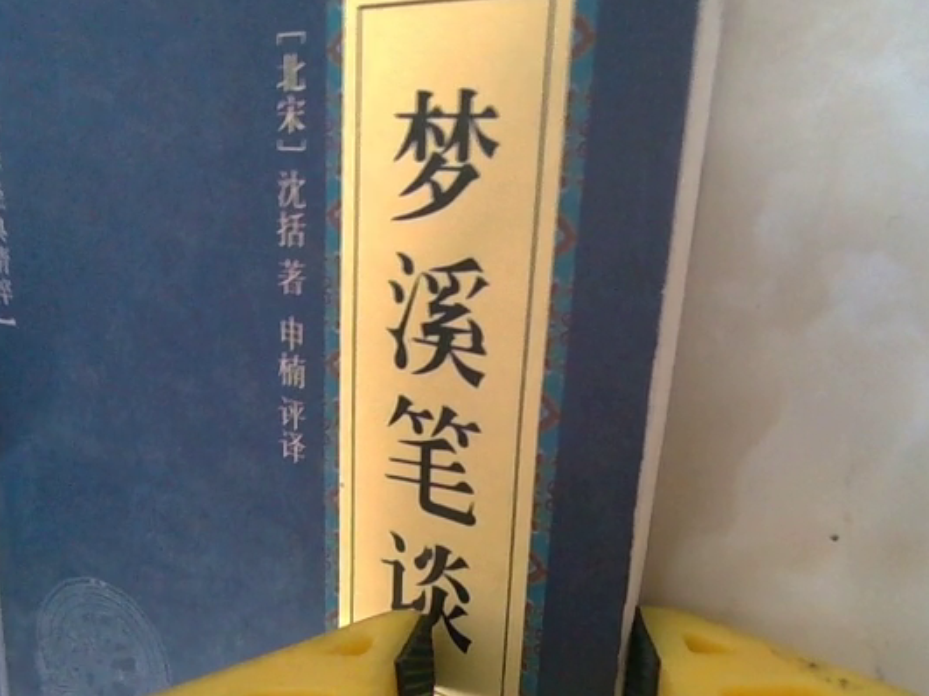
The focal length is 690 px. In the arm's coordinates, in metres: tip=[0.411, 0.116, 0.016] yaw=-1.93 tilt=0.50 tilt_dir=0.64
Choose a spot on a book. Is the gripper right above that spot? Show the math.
Book: at (322, 228)
Going straight down, the gripper lands at: (528, 645)
Offset right in the picture ≈ -0.026 m
Offset up in the picture ≈ 0.055 m
Picture right, in the arm's axes = (cos(yaw), sin(yaw)) = (cos(-1.93), sin(-1.93)) = (-0.352, -0.936)
Picture up, in the arm's axes = (-sin(yaw), cos(yaw)) = (0.936, -0.352)
Move = offset right * picture right + offset up * picture up = -0.026 * (-0.352, -0.936) + 0.055 * (0.936, -0.352) = (0.061, 0.005) m
Target = tip + move = (0.411, 0.116) + (0.061, 0.005) = (0.472, 0.121) m
Length of the move = sqrt(0.061^2 + 0.005^2) = 0.061 m
Lined up (within 0.02 m)? 0.061 >= 0.02, so no
